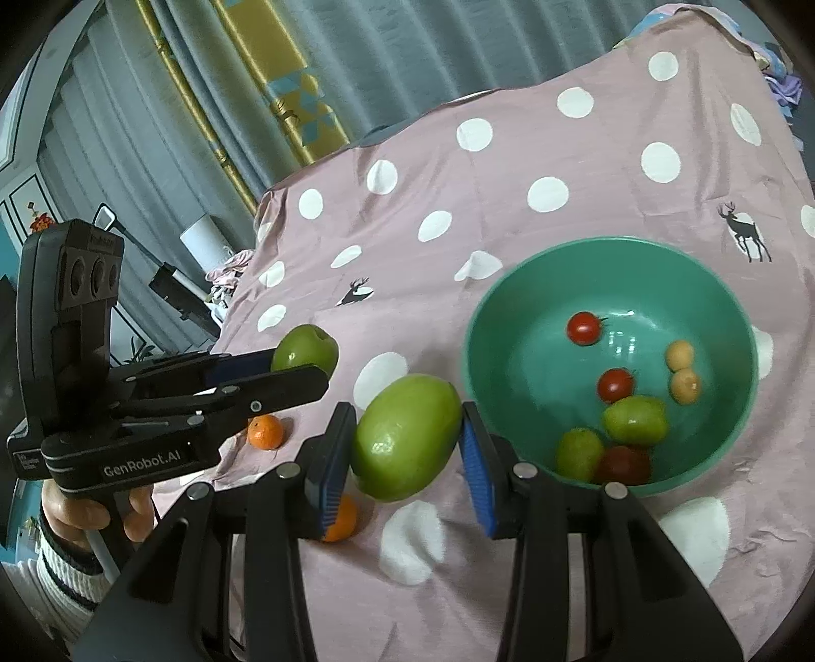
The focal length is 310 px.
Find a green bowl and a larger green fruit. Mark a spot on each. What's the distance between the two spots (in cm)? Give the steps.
Green bowl: pixel (530, 382), depth ≈ 24.7 cm
Larger green fruit: pixel (408, 431), depth ≈ 9.5 cm
Difference across the image ≈ 10.2 cm
Depth difference = 24.7 - 9.5 = 15.2 cm
Total distance = sqrt(difference across the image^2 + depth difference^2) = sqrt(10.2^2 + 15.2^2) = 18.3 cm
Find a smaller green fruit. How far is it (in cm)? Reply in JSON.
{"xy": [306, 346], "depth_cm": 15.4}
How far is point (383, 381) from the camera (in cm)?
33.0
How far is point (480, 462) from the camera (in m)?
0.08
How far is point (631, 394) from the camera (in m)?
0.19
